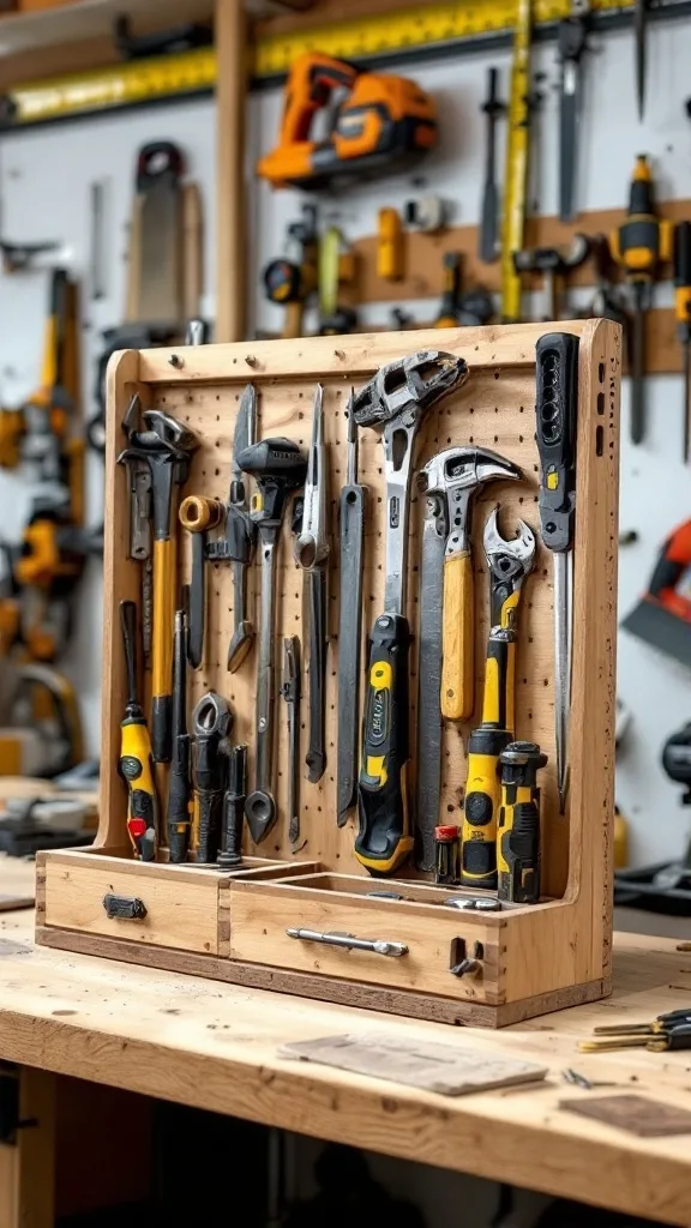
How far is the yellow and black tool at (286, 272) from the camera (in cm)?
370.7
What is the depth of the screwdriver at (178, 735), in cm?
203.3
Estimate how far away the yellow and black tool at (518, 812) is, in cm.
171.9
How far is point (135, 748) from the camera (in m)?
2.057
